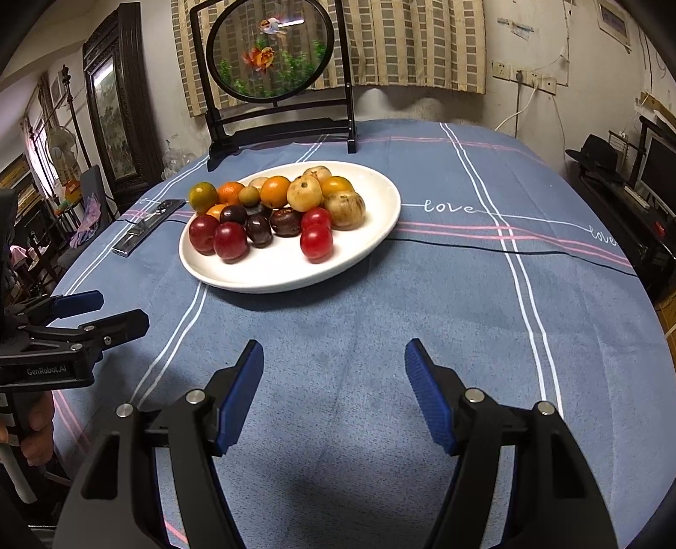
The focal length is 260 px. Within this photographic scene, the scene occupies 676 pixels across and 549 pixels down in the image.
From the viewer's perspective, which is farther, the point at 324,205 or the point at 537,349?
the point at 324,205

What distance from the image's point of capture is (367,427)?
0.460ft

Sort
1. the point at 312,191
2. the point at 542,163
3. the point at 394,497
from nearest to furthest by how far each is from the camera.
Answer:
the point at 394,497 → the point at 312,191 → the point at 542,163

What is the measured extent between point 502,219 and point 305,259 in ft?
0.758

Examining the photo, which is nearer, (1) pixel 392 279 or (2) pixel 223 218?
(1) pixel 392 279

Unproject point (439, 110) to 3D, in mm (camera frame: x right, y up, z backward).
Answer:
(448, 724, -933)

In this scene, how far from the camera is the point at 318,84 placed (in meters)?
0.847

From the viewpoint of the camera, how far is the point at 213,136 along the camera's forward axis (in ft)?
1.764

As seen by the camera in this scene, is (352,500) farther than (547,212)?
No

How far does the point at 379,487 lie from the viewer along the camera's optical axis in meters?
0.111

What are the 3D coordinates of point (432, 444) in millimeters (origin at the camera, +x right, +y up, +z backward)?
(57, -101, -125)

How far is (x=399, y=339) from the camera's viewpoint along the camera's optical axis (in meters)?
0.184

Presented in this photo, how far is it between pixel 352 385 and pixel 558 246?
266mm

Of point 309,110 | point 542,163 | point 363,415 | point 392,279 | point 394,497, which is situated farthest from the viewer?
point 309,110

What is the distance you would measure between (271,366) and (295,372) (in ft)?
0.063

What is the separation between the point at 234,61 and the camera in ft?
1.379

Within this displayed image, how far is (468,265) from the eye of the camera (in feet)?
0.743

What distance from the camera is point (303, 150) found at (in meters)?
0.533

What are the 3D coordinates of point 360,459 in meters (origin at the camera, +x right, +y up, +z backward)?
(0.013, -0.108, -0.125)

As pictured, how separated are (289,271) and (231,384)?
0.558ft

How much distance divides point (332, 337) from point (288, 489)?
0.374 ft

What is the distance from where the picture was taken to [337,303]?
216 millimetres

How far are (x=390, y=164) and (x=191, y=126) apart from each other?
1419 millimetres
